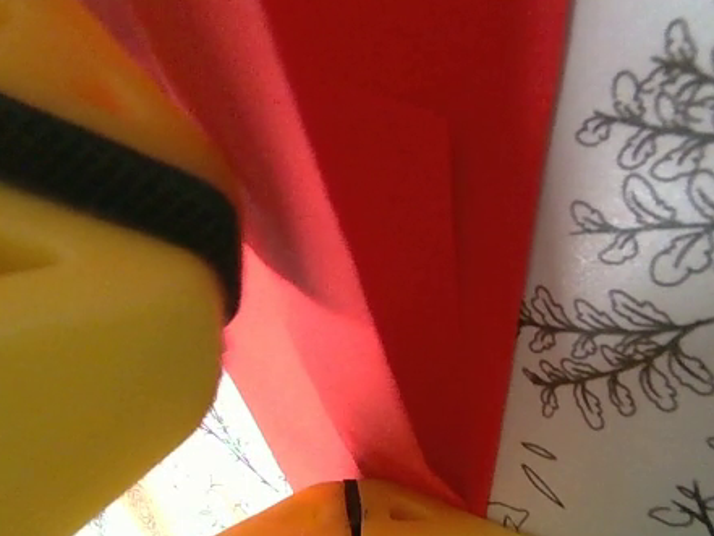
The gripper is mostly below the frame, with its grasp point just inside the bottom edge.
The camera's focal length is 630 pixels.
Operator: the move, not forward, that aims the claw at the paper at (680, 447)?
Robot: Move 0.028 meters right and 0.034 meters up to align with the paper at (680, 447).
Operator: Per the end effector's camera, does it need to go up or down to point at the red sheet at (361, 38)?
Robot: Go up to aim at the red sheet.
